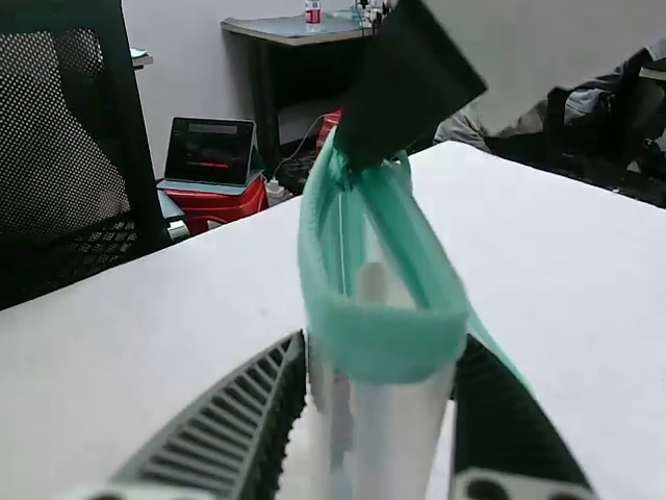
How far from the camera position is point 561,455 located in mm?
86

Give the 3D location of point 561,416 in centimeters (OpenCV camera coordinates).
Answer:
(14.4, 10.4, 29.9)

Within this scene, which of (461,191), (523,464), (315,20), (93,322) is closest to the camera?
(523,464)

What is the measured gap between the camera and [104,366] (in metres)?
0.340

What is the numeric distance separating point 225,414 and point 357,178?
0.072 meters

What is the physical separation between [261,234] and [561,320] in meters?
0.283

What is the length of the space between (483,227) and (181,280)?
0.302 m

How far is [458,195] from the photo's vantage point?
0.546 meters

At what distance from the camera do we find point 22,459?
0.280 metres

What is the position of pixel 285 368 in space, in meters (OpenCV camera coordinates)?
(-0.011, 0.028, 0.112)

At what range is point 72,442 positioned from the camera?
28.9 cm

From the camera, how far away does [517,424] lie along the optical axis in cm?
9.4

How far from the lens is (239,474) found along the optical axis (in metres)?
0.082

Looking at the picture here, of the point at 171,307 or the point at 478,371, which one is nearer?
the point at 478,371

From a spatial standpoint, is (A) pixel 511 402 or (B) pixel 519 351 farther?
(B) pixel 519 351

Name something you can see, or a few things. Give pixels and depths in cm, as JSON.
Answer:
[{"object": "pouch", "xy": [379, 334], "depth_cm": 9.6}]

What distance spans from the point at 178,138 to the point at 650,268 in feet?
3.417

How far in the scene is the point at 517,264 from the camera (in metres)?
0.431
